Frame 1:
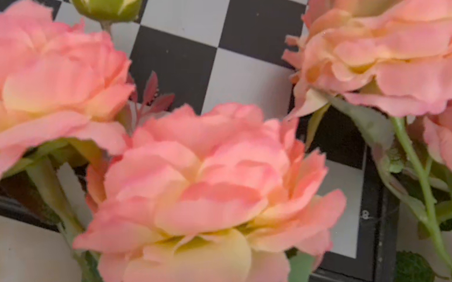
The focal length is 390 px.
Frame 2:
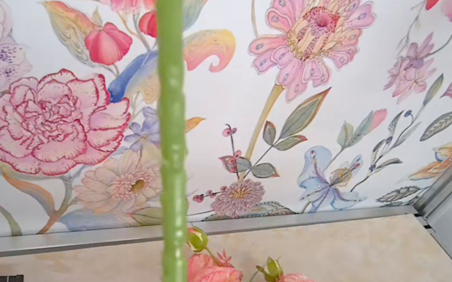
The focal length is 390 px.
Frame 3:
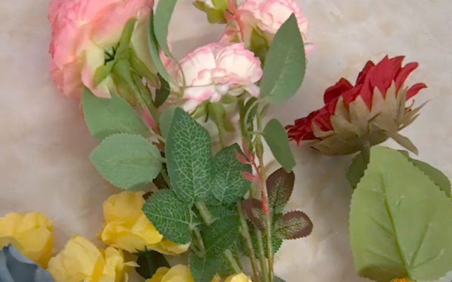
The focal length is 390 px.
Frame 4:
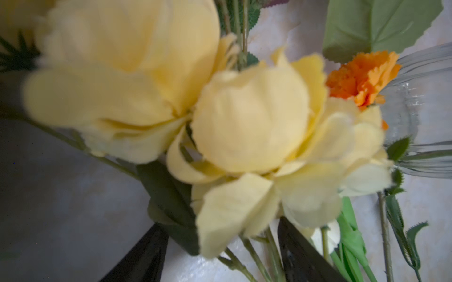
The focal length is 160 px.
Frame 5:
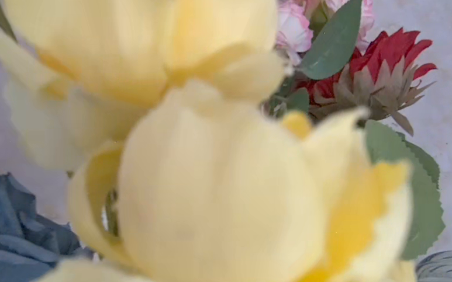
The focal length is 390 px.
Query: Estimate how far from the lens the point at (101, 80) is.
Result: Somewhere near 68 millimetres.
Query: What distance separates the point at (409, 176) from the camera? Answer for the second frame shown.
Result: Its depth is about 792 millimetres.
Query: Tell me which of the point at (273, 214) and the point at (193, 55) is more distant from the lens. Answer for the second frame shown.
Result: It's the point at (273, 214).
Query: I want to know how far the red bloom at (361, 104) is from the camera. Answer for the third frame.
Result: Roughly 279 millimetres from the viewpoint.
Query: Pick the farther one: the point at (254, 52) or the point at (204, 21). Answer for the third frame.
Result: Probably the point at (204, 21).
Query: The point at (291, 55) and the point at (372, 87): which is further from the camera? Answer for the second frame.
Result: The point at (372, 87), it's more distant.
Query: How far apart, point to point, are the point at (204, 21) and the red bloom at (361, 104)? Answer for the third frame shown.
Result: 157 millimetres or so.
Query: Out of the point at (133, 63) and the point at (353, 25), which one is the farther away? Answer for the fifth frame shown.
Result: The point at (353, 25) is more distant.
